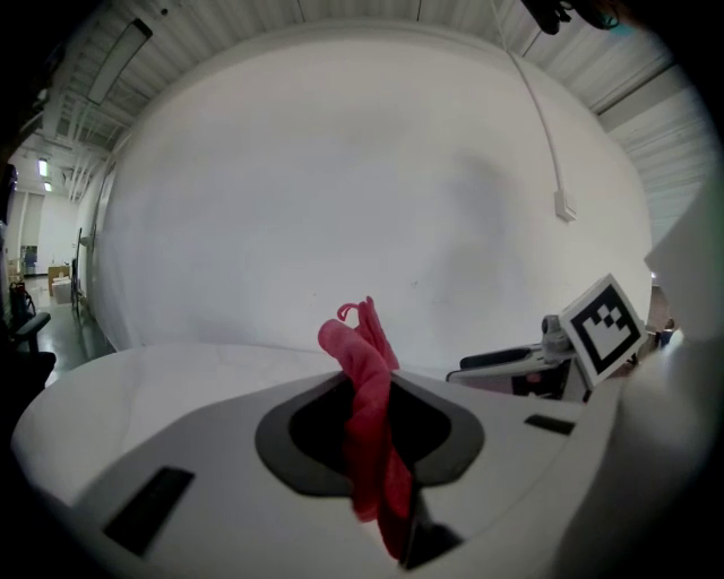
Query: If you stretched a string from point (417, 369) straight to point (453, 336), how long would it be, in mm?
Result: Roughly 126 mm in a straight line.
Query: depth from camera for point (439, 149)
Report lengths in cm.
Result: The depth is 37.0 cm.
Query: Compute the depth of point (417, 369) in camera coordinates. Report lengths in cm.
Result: Depth: 41.4 cm.
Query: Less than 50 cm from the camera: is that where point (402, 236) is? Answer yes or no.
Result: Yes
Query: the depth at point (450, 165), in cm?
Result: The depth is 37.3 cm.
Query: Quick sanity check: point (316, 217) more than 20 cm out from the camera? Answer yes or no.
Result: Yes
